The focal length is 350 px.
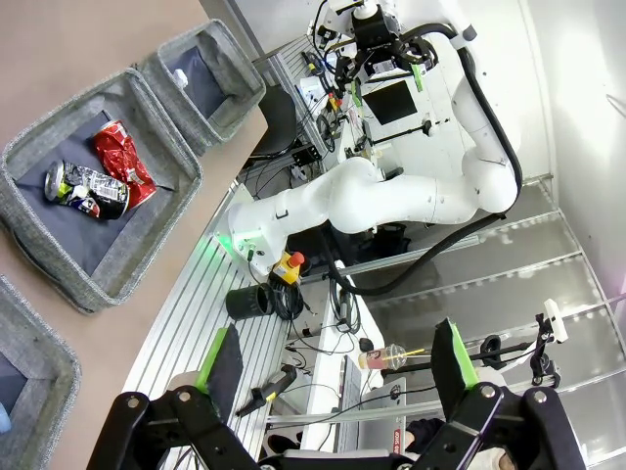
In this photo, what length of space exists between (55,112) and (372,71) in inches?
18.26

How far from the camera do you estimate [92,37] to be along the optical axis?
0.43m

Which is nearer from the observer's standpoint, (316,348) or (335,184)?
(335,184)

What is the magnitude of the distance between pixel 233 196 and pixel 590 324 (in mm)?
2681

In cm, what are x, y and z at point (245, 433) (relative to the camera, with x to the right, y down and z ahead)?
(-17.7, 47.0, 76.5)

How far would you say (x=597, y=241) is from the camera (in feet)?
7.74

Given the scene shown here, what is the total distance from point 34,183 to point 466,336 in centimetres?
286.6

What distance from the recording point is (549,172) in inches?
128.15

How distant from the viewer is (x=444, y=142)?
11.008ft

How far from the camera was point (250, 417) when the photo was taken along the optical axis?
80.2cm

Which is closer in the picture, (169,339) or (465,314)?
(169,339)

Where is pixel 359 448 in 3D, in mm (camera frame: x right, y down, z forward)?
(138, 684, 1020)

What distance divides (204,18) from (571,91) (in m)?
2.78

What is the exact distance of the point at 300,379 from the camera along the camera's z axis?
0.98m

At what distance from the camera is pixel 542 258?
2704mm

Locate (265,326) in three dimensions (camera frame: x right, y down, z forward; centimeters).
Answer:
(-14.7, 24.4, 97.7)

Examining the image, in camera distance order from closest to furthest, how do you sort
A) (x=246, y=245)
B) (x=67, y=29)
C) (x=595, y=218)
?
1. (x=67, y=29)
2. (x=246, y=245)
3. (x=595, y=218)

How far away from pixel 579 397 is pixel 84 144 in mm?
2799

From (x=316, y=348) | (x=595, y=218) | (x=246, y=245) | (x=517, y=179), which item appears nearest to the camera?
(x=517, y=179)

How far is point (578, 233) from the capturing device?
8.801 feet

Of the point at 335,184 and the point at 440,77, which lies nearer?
the point at 335,184

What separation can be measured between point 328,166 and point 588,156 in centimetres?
215.1

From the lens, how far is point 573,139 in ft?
7.90
